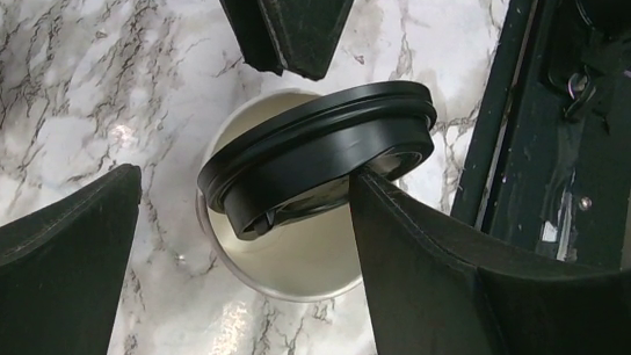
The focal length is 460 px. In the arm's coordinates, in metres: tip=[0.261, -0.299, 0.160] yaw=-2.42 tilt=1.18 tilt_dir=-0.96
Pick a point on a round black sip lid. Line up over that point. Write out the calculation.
Round black sip lid: pixel (281, 173)
Going straight down, the gripper lands at: (243, 177)
Error right in the picture ≈ 0.007 m
Error up in the picture ≈ -0.002 m
Picture right, in the arm's axes = (cos(yaw), sin(yaw)) = (cos(-2.42), sin(-2.42)) = (-0.751, -0.661)
Picture up, in the arm's axes = (-sin(yaw), cos(yaw)) = (0.661, -0.751)
Move = error right × picture right + error up × picture up = 0.007 × (-0.751, -0.661) + (-0.002) × (0.661, -0.751) = (-0.007, -0.003) m
Target = tip + move = (0.261, -0.299) + (-0.007, -0.003) = (0.254, -0.302) m
Distance to move = √((-0.007)² + (-0.003)²) = 0.008 m
Lined up before the move (within 0.02 m)? 0.008 < 0.02, so yes
